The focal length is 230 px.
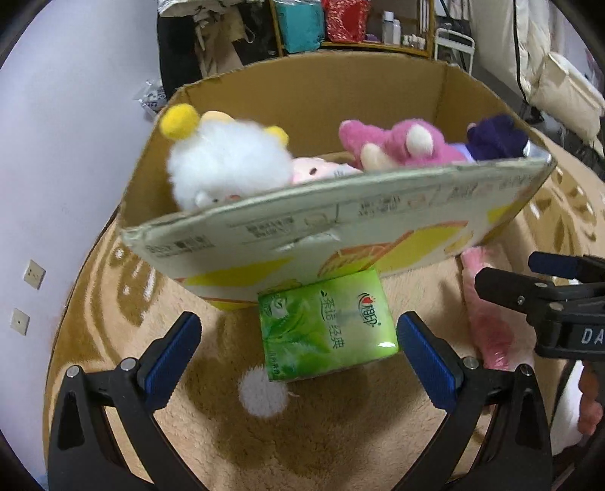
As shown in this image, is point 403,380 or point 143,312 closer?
point 403,380

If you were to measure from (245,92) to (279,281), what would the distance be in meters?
0.15

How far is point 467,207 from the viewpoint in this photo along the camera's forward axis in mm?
92

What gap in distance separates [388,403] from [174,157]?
0.579 ft

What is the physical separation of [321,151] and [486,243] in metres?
0.18

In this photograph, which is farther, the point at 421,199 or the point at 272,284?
the point at 272,284

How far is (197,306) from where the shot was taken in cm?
15.8

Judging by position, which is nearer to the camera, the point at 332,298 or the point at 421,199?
the point at 421,199

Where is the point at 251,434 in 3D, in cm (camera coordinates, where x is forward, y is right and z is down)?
(10.8, -3.0, 11.7)

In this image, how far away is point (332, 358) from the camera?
0.11 m

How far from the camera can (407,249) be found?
12.0cm

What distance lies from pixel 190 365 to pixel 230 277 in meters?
0.09

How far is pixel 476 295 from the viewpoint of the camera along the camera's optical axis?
129 millimetres

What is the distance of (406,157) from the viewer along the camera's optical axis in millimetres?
112

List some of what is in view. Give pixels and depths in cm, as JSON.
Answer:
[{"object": "carpet", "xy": [341, 434], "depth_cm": 10.5}, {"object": "green tissue pack", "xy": [327, 328], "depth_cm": 11.6}, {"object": "cardboard box", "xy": [341, 233], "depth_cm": 9.0}]

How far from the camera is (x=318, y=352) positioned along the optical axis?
0.360ft

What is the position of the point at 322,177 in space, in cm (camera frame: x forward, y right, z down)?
(12.7, 1.3, -3.9)

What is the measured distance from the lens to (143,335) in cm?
14.6
